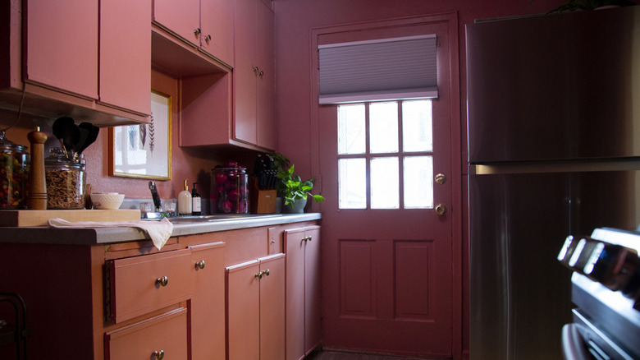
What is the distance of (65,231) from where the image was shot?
3.51 feet

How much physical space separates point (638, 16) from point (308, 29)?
2.01 metres

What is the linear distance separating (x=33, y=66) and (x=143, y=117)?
470 mm

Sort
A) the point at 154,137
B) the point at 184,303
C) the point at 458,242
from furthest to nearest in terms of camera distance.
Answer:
the point at 458,242 > the point at 154,137 > the point at 184,303

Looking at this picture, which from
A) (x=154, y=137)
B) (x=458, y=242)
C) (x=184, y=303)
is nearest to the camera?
(x=184, y=303)

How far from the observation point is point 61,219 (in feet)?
4.04

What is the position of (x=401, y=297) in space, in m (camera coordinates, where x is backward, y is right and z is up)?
(-2.80, 0.53, -0.77)

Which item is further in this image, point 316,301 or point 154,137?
point 316,301

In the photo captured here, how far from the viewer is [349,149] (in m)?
2.95

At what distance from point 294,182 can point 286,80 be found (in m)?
0.79

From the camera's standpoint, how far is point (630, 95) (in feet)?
4.77

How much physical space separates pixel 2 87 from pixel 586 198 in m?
1.87

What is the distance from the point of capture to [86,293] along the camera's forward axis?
105cm

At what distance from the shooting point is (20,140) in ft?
5.03

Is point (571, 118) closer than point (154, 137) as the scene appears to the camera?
Yes

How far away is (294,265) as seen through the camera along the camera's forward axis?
243cm

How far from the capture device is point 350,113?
2955 mm

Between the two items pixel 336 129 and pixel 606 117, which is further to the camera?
pixel 336 129

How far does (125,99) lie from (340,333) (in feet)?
6.70

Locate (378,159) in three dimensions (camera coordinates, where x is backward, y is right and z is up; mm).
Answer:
(-2895, 396, 141)

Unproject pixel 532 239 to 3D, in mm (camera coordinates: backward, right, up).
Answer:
(-1537, 763, -213)

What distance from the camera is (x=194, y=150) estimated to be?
2562 millimetres

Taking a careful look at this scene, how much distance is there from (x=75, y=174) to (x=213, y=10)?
4.02 feet
